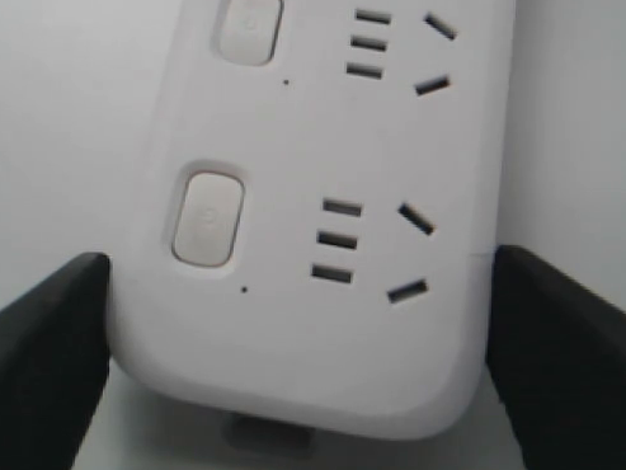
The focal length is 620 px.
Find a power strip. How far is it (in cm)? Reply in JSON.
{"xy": [302, 269], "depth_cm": 11.2}
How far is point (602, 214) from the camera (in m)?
0.149
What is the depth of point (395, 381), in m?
0.108
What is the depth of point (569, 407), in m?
0.091
